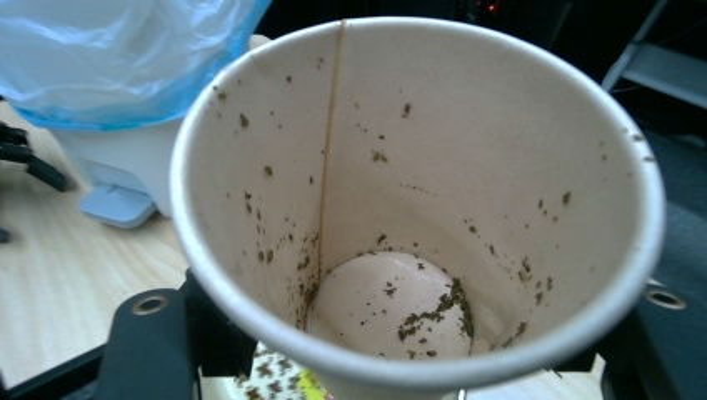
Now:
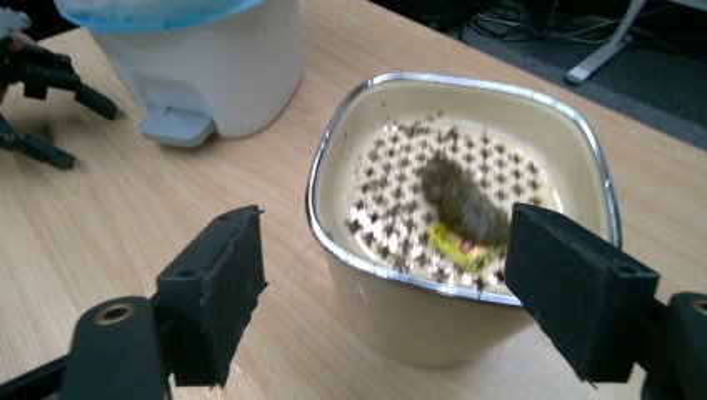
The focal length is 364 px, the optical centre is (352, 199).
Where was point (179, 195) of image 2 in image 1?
[108, 277]
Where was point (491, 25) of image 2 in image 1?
hidden
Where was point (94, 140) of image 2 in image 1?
[38, 209]
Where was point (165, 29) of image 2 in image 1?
[102, 131]
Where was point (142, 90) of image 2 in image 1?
[88, 170]
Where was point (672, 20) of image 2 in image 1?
[641, 101]
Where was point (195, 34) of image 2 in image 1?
[134, 134]
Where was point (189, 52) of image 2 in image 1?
[128, 147]
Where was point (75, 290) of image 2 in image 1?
out of view
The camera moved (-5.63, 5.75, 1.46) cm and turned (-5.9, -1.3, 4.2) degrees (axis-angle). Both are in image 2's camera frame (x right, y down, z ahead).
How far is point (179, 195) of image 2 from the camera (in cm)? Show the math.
Match in image 1: (108, 277)
Lens distortion: small
With the camera's turn undone = (108, 277) rotated by (5.9, 1.3, -4.2) degrees = (129, 254)
Shift in y = 254 - 195 = 59 px
Pixels from centre = 254 - 199 = 55 px
Depth = (focal length * move down - pixels from centre * move ahead) / shift = (364 * 5.75 - 55 * 1.46) / 59 = (2093 - 80.3) / 59 = 2012.7 / 59 = 34.1 cm
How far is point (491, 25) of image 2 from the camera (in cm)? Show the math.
Match in image 1: hidden, so can't triangulate
Estimated depth: about 184.5 cm
